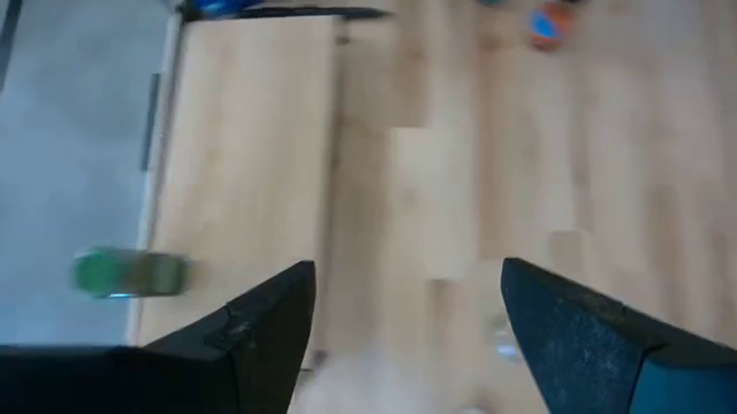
How far the fingers are from the green-lidded jar near (x=116, y=271)? Round it. Tell me briefly.
=> Close to 29 centimetres.
